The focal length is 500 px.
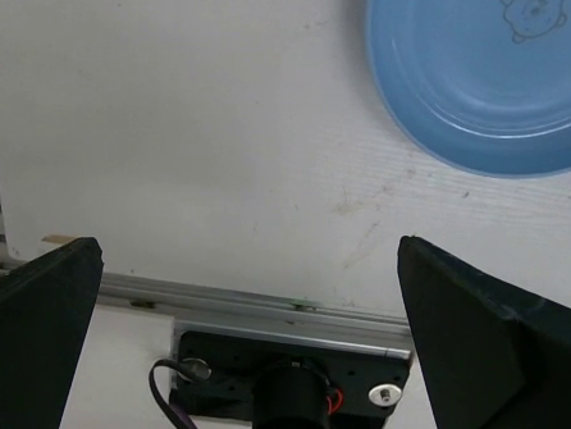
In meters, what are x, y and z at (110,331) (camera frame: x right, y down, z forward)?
(-0.148, 0.098, 0.420)

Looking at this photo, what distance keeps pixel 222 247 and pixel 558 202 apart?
241 millimetres

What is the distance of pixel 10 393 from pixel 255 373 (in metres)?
0.351

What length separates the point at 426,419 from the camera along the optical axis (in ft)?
1.589

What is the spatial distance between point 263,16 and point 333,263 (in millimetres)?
187

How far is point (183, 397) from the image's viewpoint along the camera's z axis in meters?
0.463

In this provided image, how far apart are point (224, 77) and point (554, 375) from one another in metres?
0.268

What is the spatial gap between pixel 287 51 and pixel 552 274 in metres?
0.263

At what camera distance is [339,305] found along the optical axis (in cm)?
40.8

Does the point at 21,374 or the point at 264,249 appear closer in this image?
the point at 21,374

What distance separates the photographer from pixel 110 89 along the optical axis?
31.0 centimetres

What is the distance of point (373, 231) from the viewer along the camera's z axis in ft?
1.206

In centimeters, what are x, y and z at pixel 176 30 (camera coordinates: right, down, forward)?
(-6.5, -10.9, 29.0)

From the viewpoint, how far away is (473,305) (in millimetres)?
99

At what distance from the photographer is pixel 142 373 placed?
0.448m

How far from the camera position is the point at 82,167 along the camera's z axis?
340 mm

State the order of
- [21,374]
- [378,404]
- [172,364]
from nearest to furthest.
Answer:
1. [21,374]
2. [172,364]
3. [378,404]

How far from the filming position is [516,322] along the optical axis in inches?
3.30

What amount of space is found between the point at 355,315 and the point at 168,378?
0.176 metres

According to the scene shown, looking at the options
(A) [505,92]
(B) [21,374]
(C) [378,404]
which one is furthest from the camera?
(C) [378,404]

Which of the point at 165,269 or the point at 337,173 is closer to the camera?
the point at 337,173

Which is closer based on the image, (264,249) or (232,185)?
(232,185)

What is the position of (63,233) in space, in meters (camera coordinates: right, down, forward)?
(-0.168, 0.015, 0.372)
